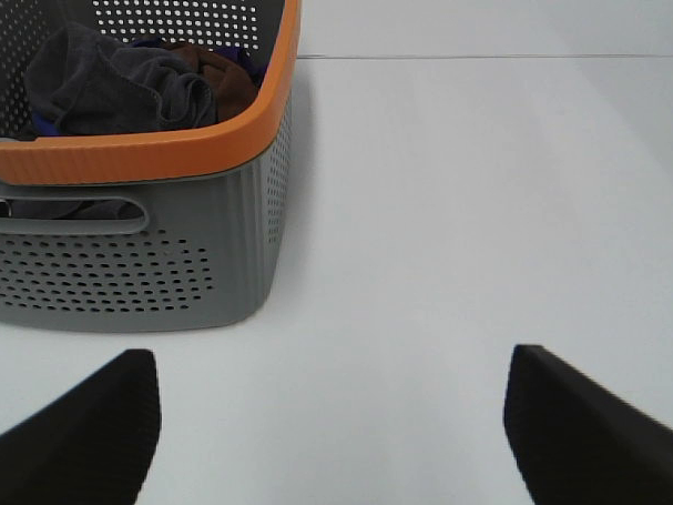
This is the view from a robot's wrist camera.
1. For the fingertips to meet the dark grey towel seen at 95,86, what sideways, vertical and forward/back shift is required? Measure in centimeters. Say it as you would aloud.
left: nineteen centimetres, up: three centimetres, forward: thirty-seven centimetres
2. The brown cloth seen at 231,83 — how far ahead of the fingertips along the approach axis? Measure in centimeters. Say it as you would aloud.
forty-one centimetres
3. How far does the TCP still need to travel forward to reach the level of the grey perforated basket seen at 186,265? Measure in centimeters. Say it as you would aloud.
twenty-three centimetres
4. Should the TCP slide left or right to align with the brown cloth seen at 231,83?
left
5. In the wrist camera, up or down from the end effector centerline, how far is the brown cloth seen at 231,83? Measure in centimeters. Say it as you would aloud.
up: three centimetres
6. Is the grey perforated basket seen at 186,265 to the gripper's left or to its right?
left
